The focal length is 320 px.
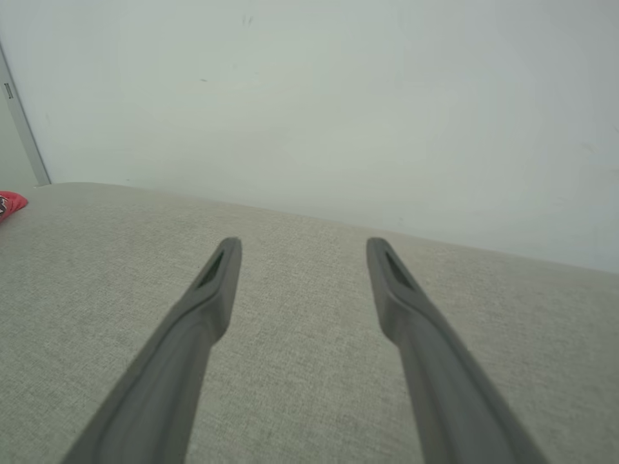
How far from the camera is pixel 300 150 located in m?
0.559

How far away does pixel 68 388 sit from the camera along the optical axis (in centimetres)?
18.8

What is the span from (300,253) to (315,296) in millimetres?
73

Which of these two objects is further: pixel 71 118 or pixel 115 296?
pixel 71 118

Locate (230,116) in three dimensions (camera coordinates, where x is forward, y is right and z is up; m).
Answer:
(0.583, -0.148, 0.217)

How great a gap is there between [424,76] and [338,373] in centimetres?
41.9

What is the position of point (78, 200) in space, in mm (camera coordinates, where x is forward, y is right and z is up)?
(462, -350, 48)

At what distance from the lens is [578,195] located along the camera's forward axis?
0.435m

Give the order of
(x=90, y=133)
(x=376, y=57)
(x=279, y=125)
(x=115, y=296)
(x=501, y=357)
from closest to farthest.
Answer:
(x=501, y=357) < (x=115, y=296) < (x=376, y=57) < (x=279, y=125) < (x=90, y=133)

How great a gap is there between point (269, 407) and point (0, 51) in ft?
3.577

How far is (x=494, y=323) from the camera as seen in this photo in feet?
0.798

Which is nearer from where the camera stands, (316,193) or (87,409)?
(87,409)

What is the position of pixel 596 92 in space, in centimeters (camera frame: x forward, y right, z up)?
(38.1, 35.6, 17.3)

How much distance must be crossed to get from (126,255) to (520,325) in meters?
0.359

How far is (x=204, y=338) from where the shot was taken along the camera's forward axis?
0.076 meters

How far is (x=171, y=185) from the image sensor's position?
2.342ft

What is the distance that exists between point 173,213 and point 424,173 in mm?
378

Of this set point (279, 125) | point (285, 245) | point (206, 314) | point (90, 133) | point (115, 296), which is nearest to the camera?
point (206, 314)

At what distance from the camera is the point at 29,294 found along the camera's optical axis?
261 millimetres

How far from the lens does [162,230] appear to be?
14.57 inches

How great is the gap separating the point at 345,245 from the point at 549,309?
0.614 ft

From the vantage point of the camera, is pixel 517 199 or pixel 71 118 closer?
pixel 517 199

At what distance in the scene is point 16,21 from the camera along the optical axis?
0.680 m
